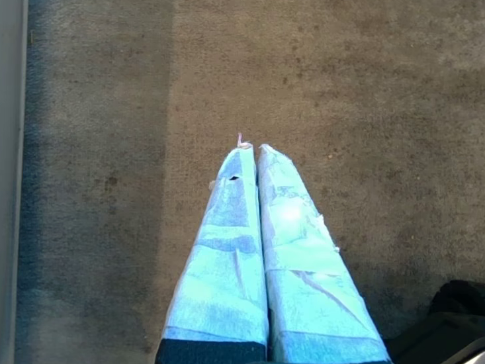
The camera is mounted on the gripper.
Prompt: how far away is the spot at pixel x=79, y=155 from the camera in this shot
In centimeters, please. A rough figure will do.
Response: 57 cm

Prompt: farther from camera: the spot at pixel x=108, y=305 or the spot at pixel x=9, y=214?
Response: the spot at pixel x=108, y=305

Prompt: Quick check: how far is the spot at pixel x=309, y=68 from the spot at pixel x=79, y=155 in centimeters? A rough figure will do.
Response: 34 cm

